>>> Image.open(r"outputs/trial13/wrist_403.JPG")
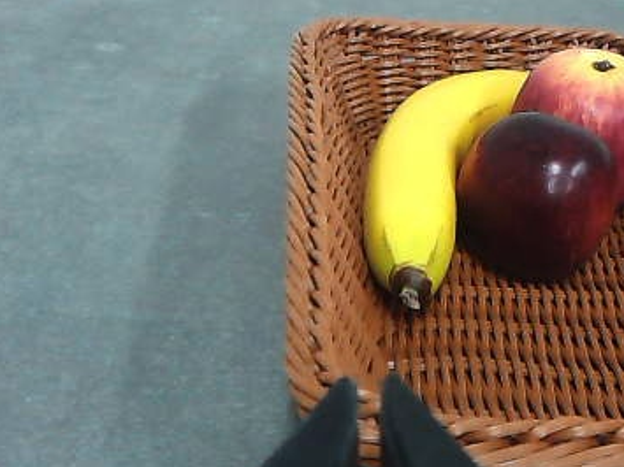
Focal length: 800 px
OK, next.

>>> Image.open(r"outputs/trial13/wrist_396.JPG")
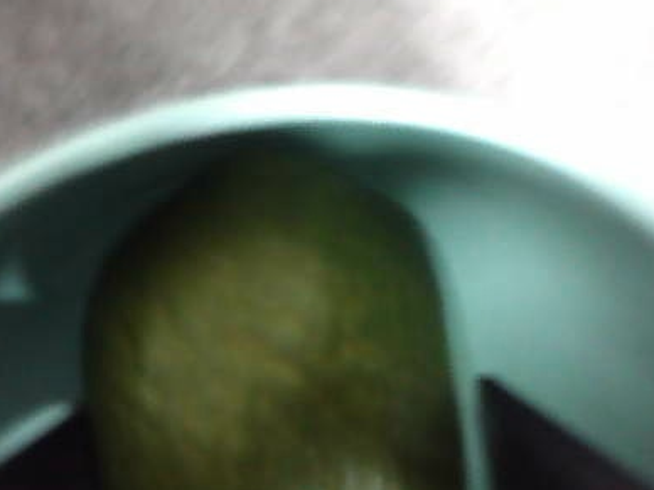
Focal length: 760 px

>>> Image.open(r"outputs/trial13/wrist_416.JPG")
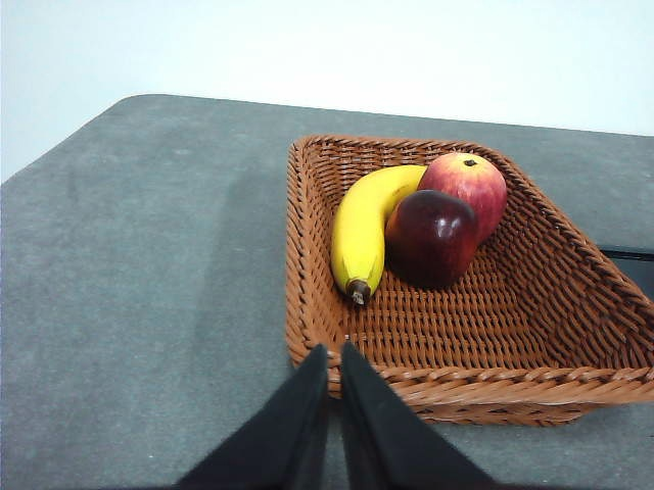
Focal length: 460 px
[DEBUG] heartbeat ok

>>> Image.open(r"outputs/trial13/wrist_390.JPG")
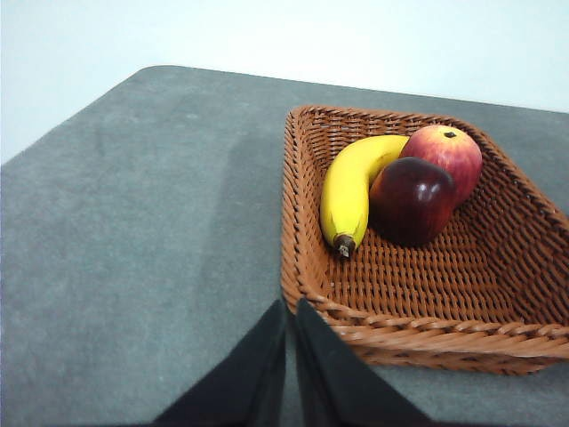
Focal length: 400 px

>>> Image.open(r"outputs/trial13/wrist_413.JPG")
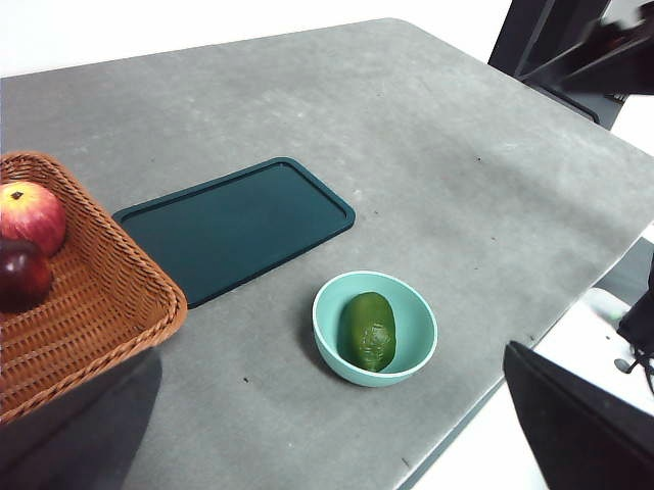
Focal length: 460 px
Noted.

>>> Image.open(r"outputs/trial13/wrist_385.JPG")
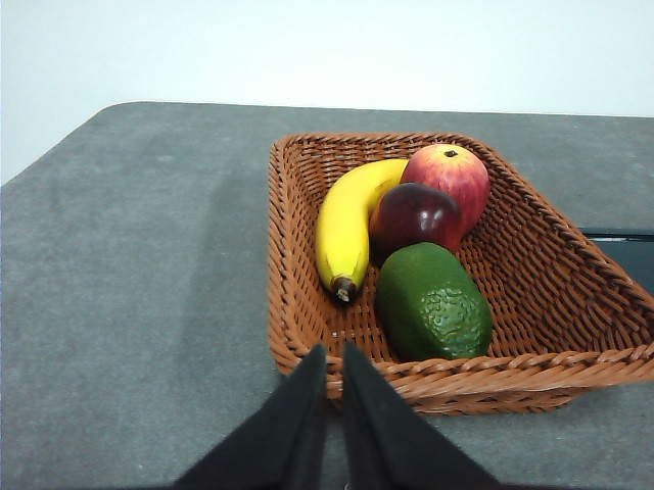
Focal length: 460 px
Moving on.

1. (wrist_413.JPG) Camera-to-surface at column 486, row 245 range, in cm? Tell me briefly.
Estimated at 63.4 cm.
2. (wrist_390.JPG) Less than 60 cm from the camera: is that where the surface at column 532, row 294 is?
yep
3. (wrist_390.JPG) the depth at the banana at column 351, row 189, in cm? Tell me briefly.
That's 31.1 cm.
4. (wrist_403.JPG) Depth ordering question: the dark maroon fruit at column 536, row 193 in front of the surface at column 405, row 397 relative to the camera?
nope
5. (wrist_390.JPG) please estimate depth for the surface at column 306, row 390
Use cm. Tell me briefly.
Around 10.5 cm.
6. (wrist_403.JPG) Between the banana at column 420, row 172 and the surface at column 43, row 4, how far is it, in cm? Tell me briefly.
Around 40.9 cm.
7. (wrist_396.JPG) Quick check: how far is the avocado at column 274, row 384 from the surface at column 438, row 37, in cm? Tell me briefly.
7.9 cm or so.
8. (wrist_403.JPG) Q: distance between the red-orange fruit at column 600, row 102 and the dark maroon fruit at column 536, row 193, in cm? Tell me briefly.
Close to 6.6 cm.
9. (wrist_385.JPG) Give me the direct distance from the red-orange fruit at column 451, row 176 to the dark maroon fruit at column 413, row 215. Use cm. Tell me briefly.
It comes to 6.0 cm.
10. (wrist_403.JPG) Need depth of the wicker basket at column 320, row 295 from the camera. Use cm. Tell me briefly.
About 23.4 cm from the camera.
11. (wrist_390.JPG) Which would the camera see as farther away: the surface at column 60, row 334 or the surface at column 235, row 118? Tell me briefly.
It would be the surface at column 235, row 118.
